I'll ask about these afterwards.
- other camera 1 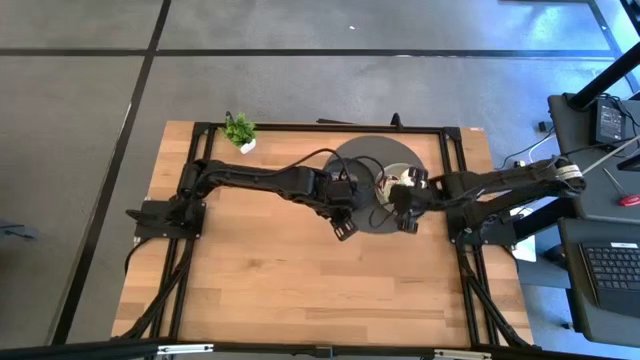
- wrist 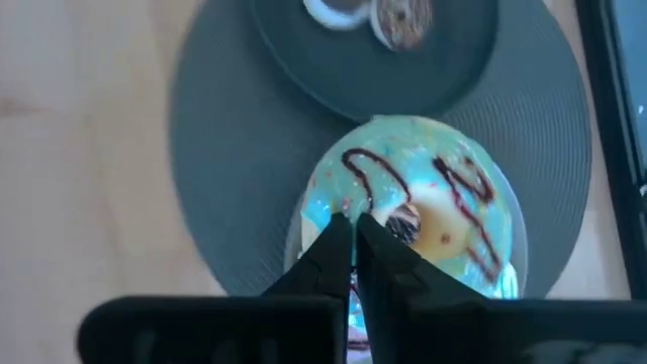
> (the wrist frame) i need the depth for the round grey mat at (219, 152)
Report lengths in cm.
The depth is 22.4 cm.
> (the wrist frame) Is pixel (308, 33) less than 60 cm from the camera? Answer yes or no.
yes
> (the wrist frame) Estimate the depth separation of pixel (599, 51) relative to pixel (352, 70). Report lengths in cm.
The gap is 7.4 cm.
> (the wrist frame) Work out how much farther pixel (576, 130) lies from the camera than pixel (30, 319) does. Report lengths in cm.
Depth difference is 12.2 cm.
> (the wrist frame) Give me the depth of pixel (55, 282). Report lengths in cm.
It's about 19.6 cm away.
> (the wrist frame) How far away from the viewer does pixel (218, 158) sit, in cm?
Looks like 22.4 cm.
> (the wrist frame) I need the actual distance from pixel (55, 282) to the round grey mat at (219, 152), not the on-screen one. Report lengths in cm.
My estimate is 12.6 cm.
